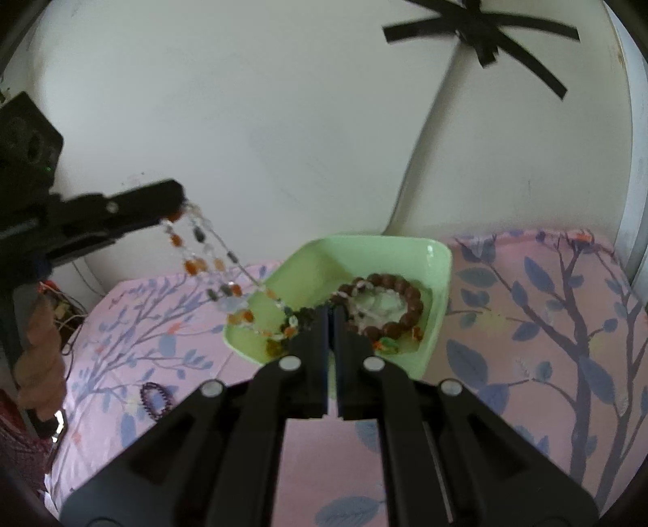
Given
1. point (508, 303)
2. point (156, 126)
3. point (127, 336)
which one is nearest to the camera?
point (508, 303)

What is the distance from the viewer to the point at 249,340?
0.22m

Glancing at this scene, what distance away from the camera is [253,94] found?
0.21 metres

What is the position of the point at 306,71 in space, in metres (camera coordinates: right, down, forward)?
(-0.020, -0.178, 0.191)

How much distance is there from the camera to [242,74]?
0.20 metres

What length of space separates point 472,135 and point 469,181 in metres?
0.05

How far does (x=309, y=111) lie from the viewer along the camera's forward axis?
8.54 inches

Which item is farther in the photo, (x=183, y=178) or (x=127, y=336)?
(x=127, y=336)

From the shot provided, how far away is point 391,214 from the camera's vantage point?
26.6cm

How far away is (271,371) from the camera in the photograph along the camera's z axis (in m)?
0.08

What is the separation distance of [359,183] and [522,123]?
0.19m

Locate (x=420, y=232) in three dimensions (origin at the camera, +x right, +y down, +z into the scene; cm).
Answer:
(10.6, -2.8, 27.1)

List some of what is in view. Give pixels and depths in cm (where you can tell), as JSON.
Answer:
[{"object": "small dark purple bracelet", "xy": [156, 399]}, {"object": "pink cloth", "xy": [527, 324], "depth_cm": 16.6}, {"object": "pale green tray", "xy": [440, 260], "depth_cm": 21.5}, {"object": "brown bead bracelet", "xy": [408, 297]}, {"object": "cream wall", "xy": [243, 101], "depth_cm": 22.1}]

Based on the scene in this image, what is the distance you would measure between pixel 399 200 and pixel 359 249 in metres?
0.07

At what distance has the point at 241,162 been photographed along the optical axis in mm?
268

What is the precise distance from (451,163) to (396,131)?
6.3cm

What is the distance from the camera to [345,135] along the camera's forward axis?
0.23 meters

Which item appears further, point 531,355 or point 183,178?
point 183,178
